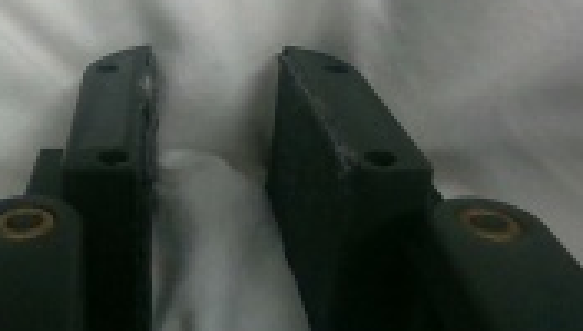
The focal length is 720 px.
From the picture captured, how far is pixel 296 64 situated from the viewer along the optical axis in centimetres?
10.6

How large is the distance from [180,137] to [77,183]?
54 millimetres

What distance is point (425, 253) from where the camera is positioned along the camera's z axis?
0.076 meters

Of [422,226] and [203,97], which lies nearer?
[422,226]

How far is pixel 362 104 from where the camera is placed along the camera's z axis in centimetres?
9.3

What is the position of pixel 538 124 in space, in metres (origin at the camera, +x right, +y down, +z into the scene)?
(0.042, -0.008, 0.135)

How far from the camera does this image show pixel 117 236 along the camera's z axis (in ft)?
0.264

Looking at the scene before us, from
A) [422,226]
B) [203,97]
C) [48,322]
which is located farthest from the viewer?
[203,97]

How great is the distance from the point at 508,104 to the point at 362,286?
64 mm

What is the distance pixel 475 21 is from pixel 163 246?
7.2 centimetres

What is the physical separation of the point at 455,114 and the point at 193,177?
1.88 inches

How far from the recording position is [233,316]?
4.01 inches

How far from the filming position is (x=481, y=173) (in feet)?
0.427

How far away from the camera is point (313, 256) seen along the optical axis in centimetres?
9.3

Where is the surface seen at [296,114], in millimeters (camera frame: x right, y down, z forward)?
(0, -7, 98)

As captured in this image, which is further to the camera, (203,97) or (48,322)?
(203,97)

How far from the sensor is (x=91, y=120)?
85 millimetres

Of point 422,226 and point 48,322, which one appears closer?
point 48,322

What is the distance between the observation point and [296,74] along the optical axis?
0.101 m

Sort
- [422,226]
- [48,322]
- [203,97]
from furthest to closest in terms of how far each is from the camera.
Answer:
[203,97] → [422,226] → [48,322]

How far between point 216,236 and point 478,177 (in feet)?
0.154

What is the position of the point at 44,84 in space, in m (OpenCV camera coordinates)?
(-0.040, -0.013, 0.111)
